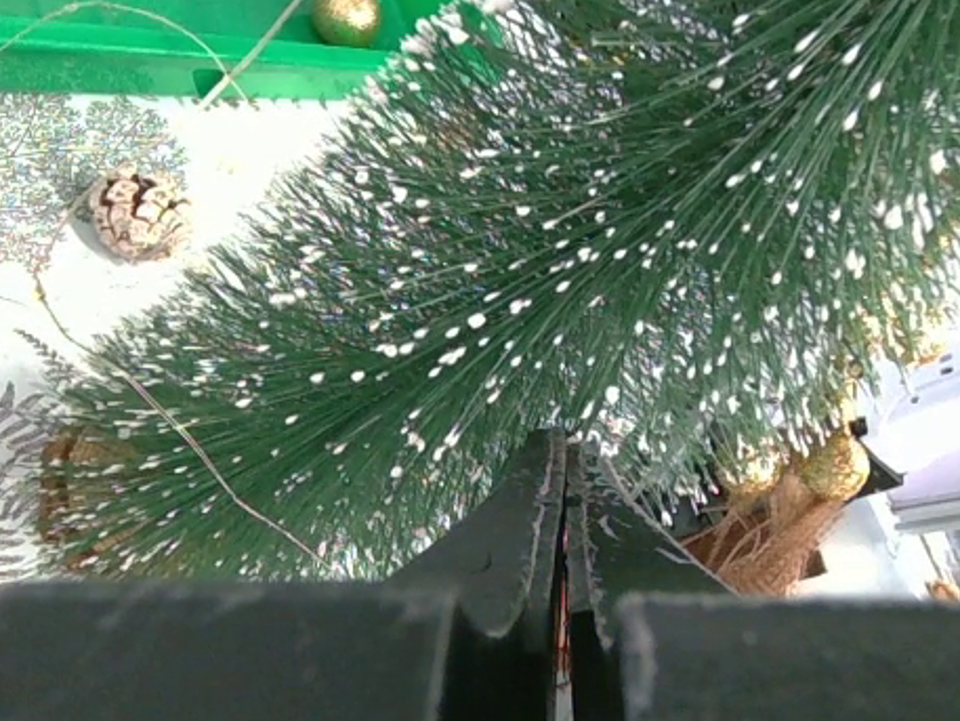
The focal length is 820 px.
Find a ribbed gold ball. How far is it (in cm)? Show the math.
Pixel: (347, 9)
Opposite edges: (311, 13), (381, 13)
Apparent size = 381 - 311 = 70 px
Physical size ≈ 3.8 cm
Depth = focal length · physical size / apparent size = 820 · 3.8 / 70 = 44.5 cm
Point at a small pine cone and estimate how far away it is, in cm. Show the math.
Pixel: (141, 213)
Opposite edges: (138, 175), (138, 261)
Apparent size = 261 - 175 = 86 px
Physical size ≈ 3.7 cm
Depth = focal length · physical size / apparent size = 820 · 3.7 / 86 = 35.3 cm
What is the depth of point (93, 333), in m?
0.332
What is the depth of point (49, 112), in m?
0.345
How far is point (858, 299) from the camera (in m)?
0.152
